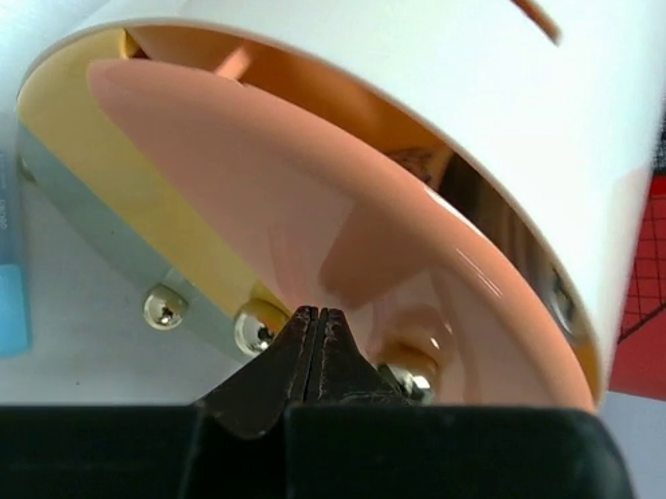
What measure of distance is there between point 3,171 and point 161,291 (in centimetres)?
9.6

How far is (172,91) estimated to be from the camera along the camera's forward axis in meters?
0.12

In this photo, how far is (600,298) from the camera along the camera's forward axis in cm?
14.2

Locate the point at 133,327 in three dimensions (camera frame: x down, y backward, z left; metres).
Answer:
(0.047, -0.312, 0.118)

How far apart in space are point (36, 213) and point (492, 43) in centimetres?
24.5

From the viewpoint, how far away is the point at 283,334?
11.8cm

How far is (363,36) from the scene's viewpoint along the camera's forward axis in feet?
0.38

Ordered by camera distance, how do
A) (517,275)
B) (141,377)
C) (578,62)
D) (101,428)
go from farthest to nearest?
1. (141,377)
2. (578,62)
3. (517,275)
4. (101,428)

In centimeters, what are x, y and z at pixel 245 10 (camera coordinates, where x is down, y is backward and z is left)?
(-5.3, -11.7, 1.9)

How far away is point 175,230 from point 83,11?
17.3cm

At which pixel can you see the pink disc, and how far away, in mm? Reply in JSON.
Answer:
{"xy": [322, 203], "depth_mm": 123}

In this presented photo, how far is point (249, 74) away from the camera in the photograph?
0.392 feet

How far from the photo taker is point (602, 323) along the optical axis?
0.14 meters

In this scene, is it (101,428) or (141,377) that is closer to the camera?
(101,428)

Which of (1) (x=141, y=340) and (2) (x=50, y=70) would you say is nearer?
(2) (x=50, y=70)

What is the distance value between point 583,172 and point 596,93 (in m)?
0.03

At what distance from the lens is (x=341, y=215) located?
4.86 inches

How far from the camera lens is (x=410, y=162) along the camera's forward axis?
0.388 ft
